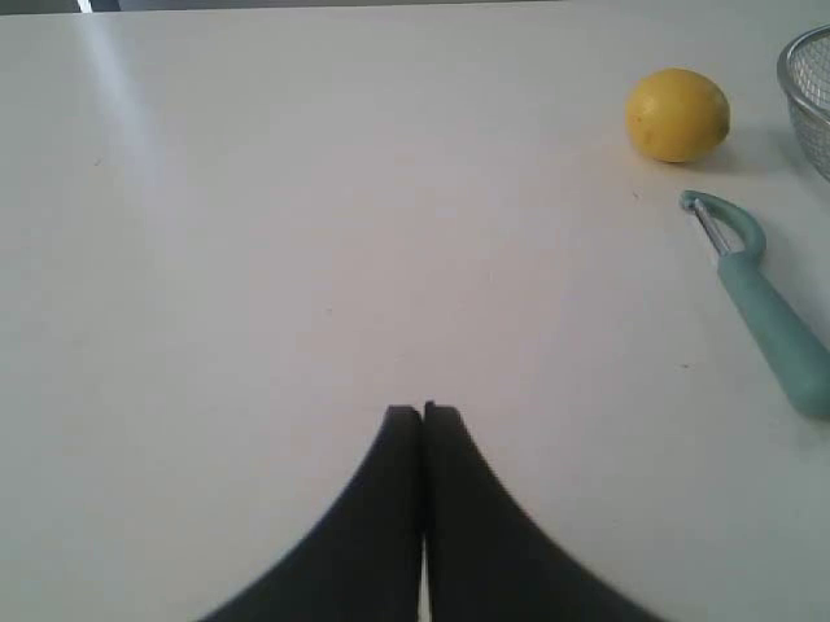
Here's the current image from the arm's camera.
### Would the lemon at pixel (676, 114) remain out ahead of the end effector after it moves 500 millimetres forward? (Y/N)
N

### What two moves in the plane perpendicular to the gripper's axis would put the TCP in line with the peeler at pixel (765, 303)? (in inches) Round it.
Right 6 inches, then down 2 inches

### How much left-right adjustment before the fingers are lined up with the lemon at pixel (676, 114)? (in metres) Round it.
Right 0.16 metres

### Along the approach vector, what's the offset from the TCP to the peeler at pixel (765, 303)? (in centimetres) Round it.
~18 centimetres

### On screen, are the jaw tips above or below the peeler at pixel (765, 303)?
Below

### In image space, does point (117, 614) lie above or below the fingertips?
Below

